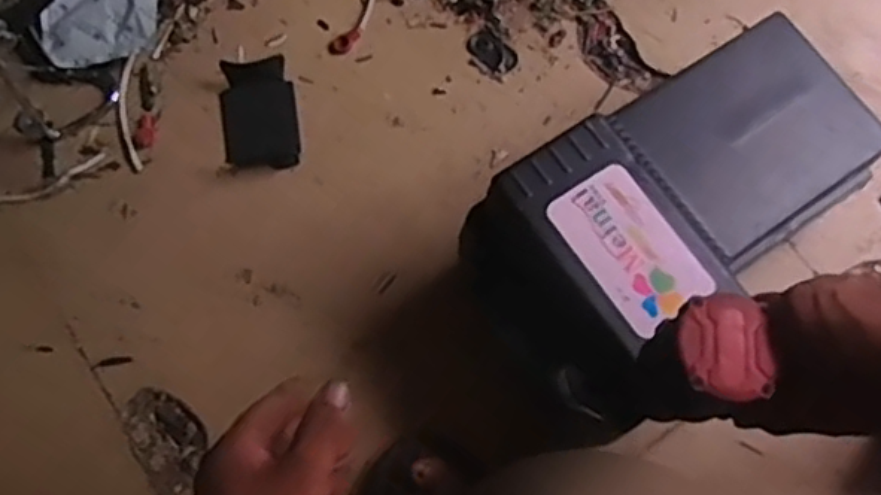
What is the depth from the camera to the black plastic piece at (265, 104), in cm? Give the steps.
Opposite edges: (274, 55), (274, 169)
Physical span across the line of sight ≈ 11.0 cm
Apparent span = 169 − 55 = 114 px
Focal length ≈ 840 px
Distance from the camera = focal length × physical span ÷ apparent span = 840 × 11.0 ÷ 114 = 81.1 cm
